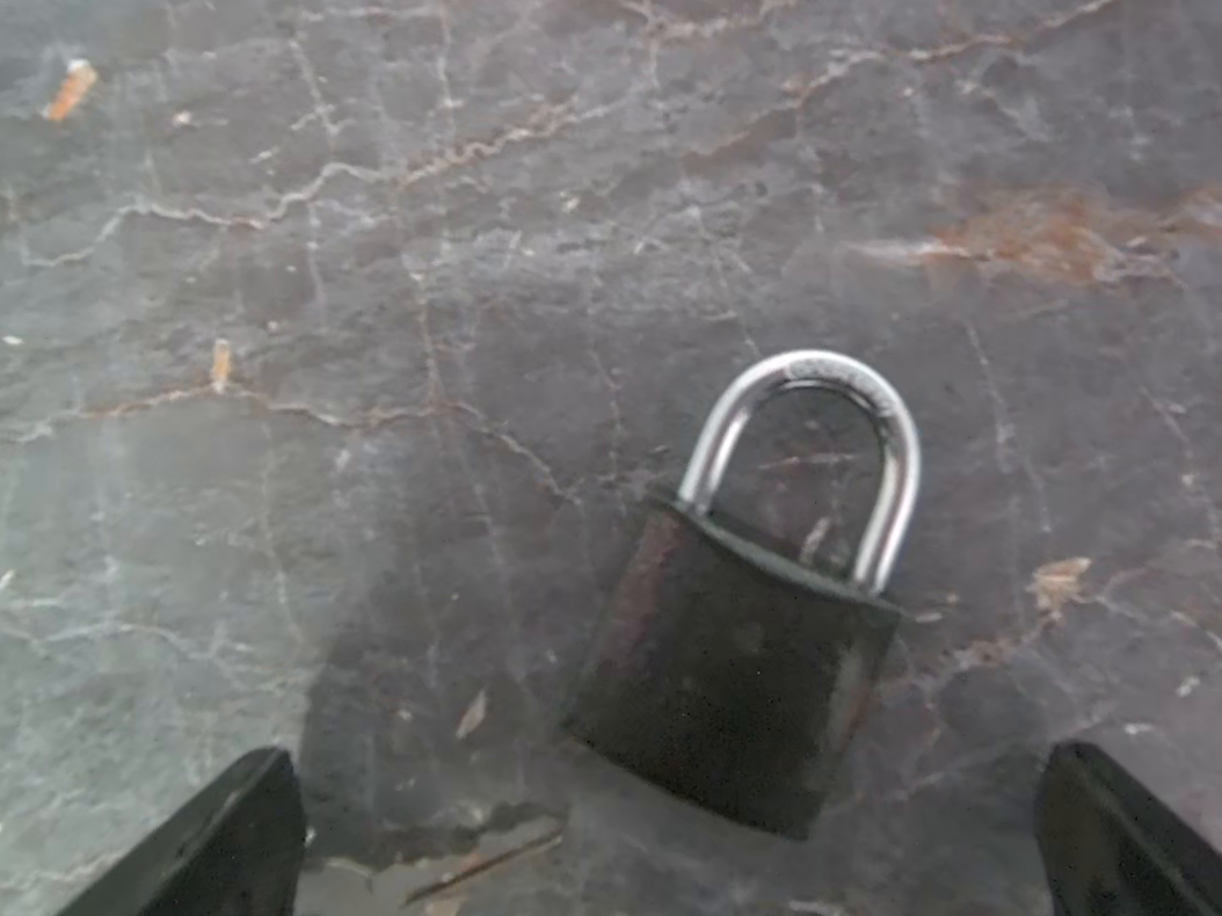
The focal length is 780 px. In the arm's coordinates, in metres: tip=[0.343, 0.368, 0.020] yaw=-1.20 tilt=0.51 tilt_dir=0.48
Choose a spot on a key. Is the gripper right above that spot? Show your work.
Key: pixel (363, 899)
Spot straight below the gripper: (668, 779)
Error right in the image: about -0.040 m
Error up in the image: about -0.015 m
Image right, in the arm's axes = (cos(yaw), sin(yaw)) = (cos(-1.20), sin(-1.20)) = (0.362, -0.932)
Image up, in the arm's axes = (-sin(yaw), cos(yaw)) = (0.932, 0.362)
Move = error right * image right + error up * image up = -0.040 * (0.362, -0.932) + (-0.015) * (0.932, 0.362) = (-0.028, 0.032) m
New position = tip + move = (0.343, 0.368) + (-0.028, 0.032) = (0.315, 0.400) m
Length of the move = sqrt((-0.028)^2 + 0.032^2) = 0.043 m
Lined up (within 0.02 m)? 0.043 >= 0.02, so no
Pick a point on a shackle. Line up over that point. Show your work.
Shackle: pixel (835, 372)
Spot straight below the gripper: (668, 779)
Error right in the image: about 0.020 m
Error up in the image: about 0.049 m
Image right, in the arm's axes = (cos(yaw), sin(yaw)) = (cos(-1.20), sin(-1.20)) = (0.362, -0.932)
Image up, in the arm's axes = (-sin(yaw), cos(yaw)) = (0.932, 0.362)
Move = error right * image right + error up * image up = 0.020 * (0.362, -0.932) + 0.049 * (0.932, 0.362) = (0.053, -0.001) m
New position = tip + move = (0.343, 0.368) + (0.053, -0.001) = (0.396, 0.367) m
Length of the move = sqrt(0.053^2 + (-0.001)^2) = 0.053 m
Lined up before the move (within 0.02 m)? 0.053 >= 0.02, so no
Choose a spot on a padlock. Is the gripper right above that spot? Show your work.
Padlock: pixel (727, 687)
Spot straight below the gripper: (668, 779)
Error right in the image: about 0.007 m
Error up in the image: about 0.016 m
Image right, in the arm's axes = (cos(yaw), sin(yaw)) = (cos(-1.20), sin(-1.20)) = (0.362, -0.932)
Image up, in the arm's axes = (-sin(yaw), cos(yaw)) = (0.932, 0.362)
Move = error right * image right + error up * image up = 0.007 * (0.362, -0.932) + 0.016 * (0.932, 0.362) = (0.017, -0.001) m
New position = tip + move = (0.343, 0.368) + (0.017, -0.001) = (0.360, 0.367) m
Length of the move = sqrt(0.017^2 + (-0.001)^2) = 0.017 m
Lined up (within 0.02 m)? 0.017 < 0.02, so yes
